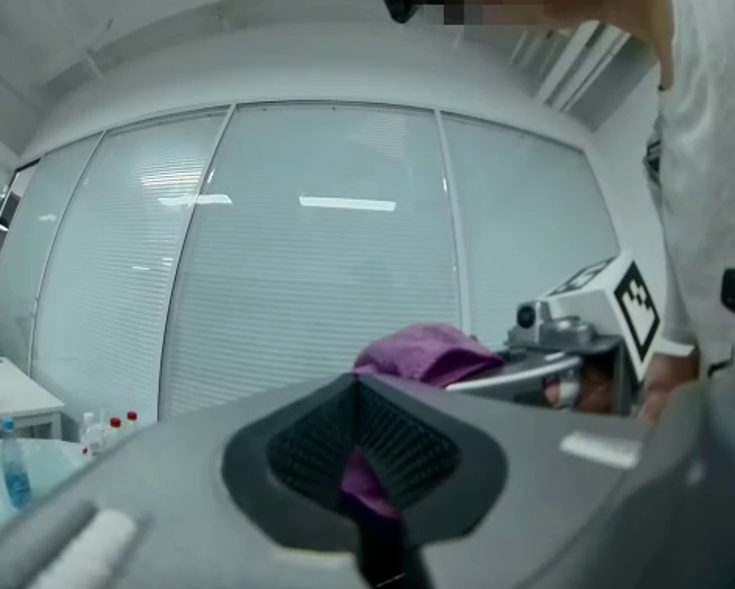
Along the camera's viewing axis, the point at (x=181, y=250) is 31.6 in out.
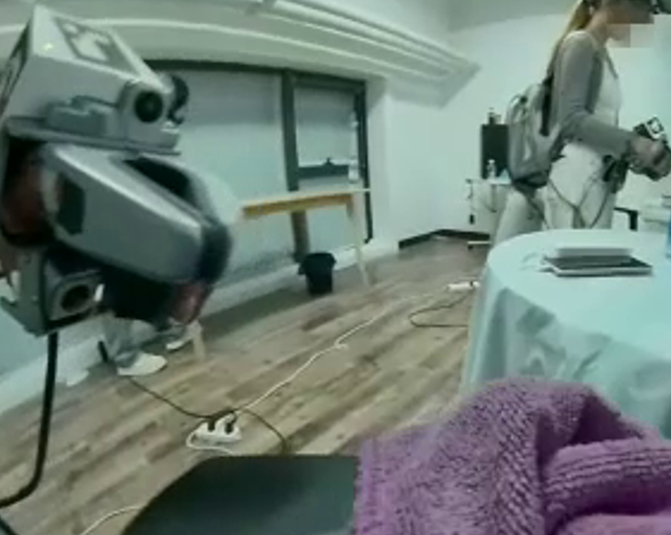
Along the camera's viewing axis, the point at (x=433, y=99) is 165.1 in out.
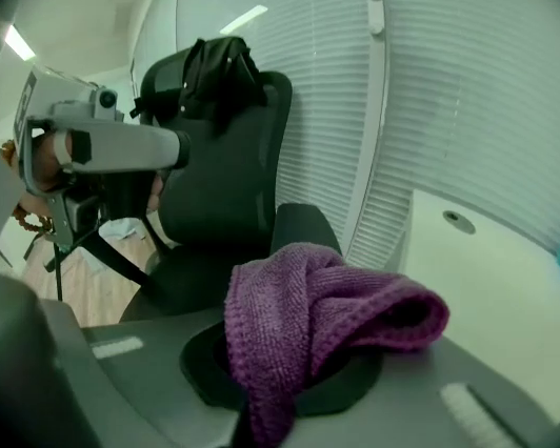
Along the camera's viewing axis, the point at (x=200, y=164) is 17.1 in out.
